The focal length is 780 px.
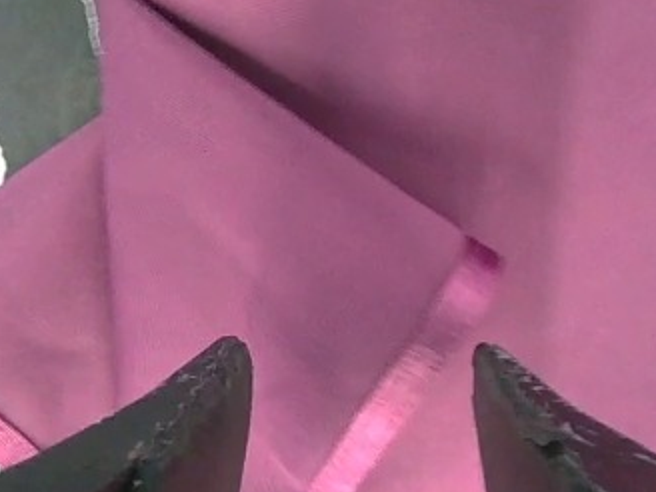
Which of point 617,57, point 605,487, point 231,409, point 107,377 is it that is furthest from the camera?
point 107,377

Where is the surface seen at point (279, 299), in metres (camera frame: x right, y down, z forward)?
(-0.010, 0.011, 0.167)

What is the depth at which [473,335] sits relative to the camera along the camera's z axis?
0.173 metres

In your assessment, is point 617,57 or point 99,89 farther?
point 99,89

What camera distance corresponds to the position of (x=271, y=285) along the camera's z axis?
16.7cm

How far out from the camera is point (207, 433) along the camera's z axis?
106 millimetres

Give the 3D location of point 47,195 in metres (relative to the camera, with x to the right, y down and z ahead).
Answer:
(-0.062, -0.011, 0.176)

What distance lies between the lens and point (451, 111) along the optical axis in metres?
0.157

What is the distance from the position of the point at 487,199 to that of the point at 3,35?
0.351 feet

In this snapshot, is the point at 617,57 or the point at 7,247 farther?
the point at 7,247

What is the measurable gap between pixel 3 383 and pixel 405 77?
11.1 cm

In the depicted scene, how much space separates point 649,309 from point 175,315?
104 mm

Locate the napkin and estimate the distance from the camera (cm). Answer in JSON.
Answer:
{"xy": [633, 135], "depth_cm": 15.2}

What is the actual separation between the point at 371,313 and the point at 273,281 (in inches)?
0.86

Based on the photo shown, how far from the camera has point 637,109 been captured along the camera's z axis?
151mm

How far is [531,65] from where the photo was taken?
151 millimetres

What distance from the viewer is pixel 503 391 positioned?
0.116 metres

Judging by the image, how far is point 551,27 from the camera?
0.486 feet
